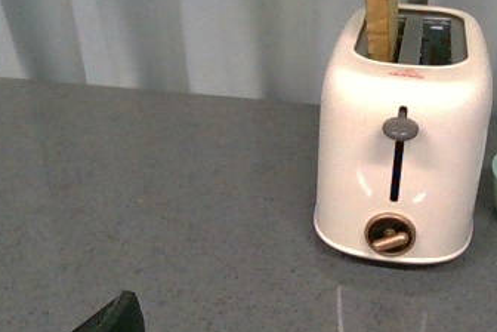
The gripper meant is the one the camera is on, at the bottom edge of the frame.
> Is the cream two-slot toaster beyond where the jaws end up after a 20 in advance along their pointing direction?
No
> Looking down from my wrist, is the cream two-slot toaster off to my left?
No
